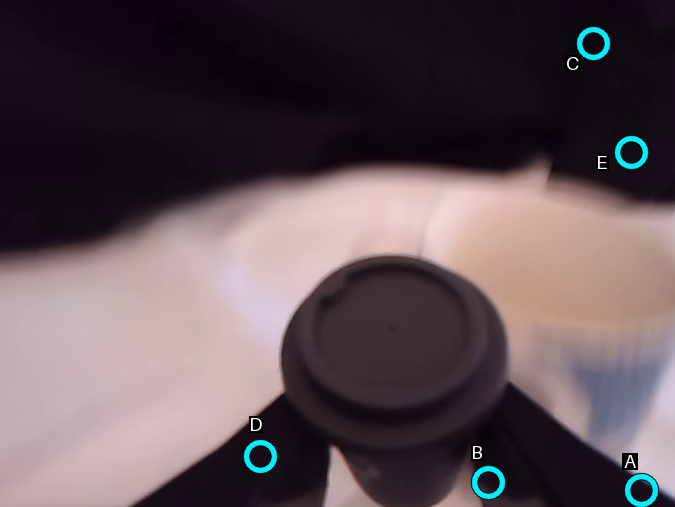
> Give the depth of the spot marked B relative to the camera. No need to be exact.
approx. 11 cm
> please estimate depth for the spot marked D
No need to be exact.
approx. 10 cm
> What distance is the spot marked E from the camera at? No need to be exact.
approx. 43 cm
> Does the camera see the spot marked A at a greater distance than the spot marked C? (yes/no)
no
